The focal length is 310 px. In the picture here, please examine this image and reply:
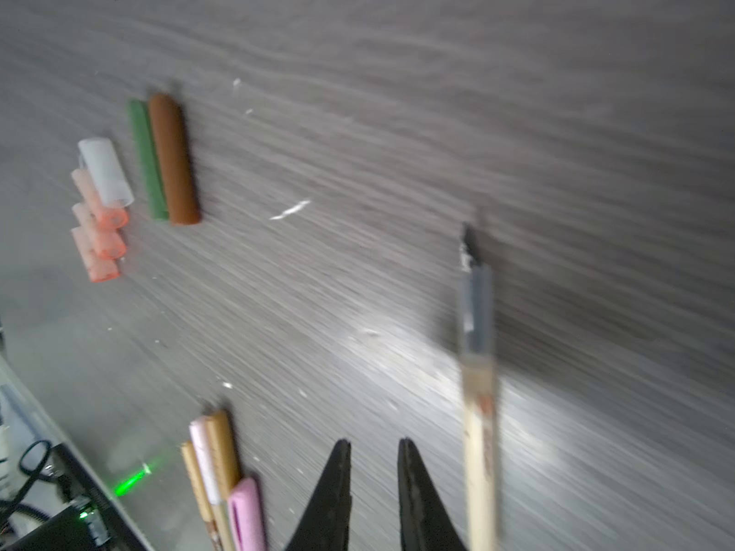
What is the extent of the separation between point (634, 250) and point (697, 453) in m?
0.057

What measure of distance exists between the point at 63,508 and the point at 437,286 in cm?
55.2

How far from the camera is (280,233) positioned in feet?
0.477

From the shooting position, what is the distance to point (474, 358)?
109 mm

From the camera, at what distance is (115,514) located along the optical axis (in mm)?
353

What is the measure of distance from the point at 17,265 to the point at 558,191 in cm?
51.0

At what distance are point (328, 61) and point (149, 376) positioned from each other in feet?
0.827

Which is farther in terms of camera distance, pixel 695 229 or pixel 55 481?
pixel 55 481

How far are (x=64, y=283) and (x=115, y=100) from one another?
7.77 inches

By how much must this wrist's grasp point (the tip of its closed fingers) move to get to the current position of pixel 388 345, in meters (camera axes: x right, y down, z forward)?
(0.004, -0.024, 0.033)

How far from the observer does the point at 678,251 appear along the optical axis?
7.6 cm

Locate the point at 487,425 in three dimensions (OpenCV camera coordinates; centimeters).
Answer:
(4.4, 5.2, 11.2)

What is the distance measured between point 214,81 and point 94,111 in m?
0.119

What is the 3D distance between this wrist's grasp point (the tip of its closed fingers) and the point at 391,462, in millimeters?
54

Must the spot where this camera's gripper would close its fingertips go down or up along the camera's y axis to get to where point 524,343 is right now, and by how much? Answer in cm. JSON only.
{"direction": "up", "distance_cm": 3.0}

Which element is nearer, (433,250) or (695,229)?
(695,229)

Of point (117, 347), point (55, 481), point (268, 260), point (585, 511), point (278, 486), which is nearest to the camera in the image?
point (585, 511)

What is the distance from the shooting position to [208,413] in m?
0.215

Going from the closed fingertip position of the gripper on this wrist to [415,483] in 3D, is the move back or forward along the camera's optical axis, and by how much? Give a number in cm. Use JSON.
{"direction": "back", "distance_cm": 1.8}

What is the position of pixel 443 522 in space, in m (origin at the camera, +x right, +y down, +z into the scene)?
(0.016, 0.050, 0.065)

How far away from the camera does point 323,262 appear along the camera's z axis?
136 millimetres

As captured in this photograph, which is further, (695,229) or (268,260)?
(268,260)

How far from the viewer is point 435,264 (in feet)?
0.363

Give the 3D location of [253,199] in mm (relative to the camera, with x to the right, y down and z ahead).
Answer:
(-54, -34, 150)

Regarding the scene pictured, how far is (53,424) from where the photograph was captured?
417mm

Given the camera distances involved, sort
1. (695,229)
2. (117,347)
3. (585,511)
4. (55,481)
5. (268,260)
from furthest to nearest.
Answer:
1. (55,481)
2. (117,347)
3. (268,260)
4. (585,511)
5. (695,229)

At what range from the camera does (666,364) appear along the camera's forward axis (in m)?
0.082
